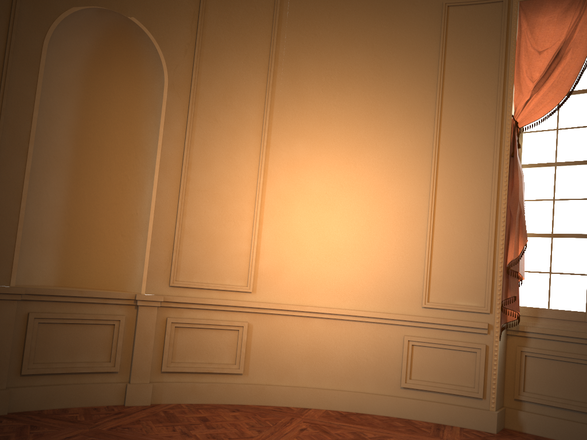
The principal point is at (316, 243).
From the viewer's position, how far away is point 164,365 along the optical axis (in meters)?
4.20

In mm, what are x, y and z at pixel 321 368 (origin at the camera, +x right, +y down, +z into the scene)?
(44, 1116, 4528)

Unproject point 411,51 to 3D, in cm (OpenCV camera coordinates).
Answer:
(88, -178, 472)

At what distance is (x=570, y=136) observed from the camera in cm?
436

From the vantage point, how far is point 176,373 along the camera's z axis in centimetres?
427

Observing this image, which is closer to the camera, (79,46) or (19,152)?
(19,152)

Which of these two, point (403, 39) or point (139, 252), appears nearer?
point (139, 252)

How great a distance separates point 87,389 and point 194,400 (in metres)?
0.84

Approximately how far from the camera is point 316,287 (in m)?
4.58

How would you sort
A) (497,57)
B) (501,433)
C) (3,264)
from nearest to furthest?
(3,264)
(501,433)
(497,57)

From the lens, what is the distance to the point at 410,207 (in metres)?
4.59

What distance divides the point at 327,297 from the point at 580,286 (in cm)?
211

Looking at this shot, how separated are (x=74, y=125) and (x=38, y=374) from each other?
2.06 m

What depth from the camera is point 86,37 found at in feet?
14.0

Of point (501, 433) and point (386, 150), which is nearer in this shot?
point (501, 433)

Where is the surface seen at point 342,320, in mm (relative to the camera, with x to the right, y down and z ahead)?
(229, 692, 4559)

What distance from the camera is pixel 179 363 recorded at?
426 cm

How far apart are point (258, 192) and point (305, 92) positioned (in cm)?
104

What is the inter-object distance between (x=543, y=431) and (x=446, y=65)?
3284 mm

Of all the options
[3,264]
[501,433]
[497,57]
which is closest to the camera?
[3,264]

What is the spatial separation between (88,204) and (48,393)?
158 centimetres

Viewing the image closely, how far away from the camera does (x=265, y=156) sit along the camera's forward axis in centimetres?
460

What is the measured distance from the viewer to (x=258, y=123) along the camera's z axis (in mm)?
4598
